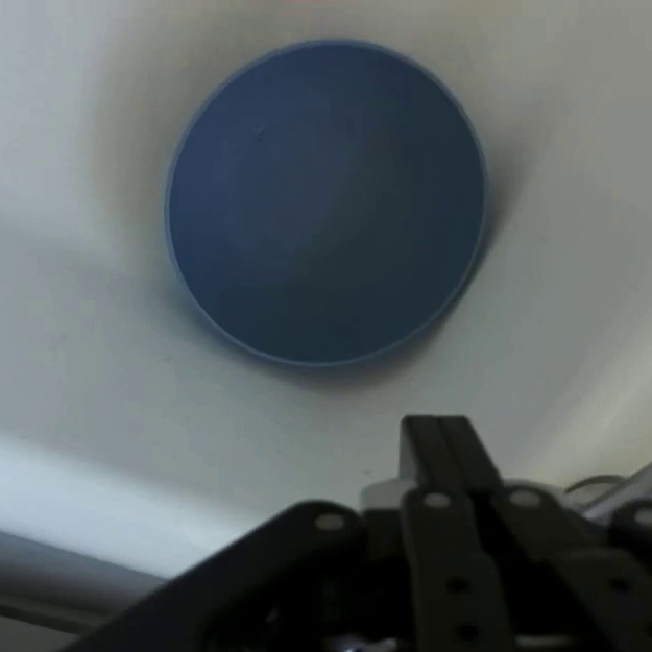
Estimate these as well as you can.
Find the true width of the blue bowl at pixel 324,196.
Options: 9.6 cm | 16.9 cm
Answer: 16.9 cm
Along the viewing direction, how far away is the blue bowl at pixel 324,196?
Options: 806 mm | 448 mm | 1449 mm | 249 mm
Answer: 448 mm
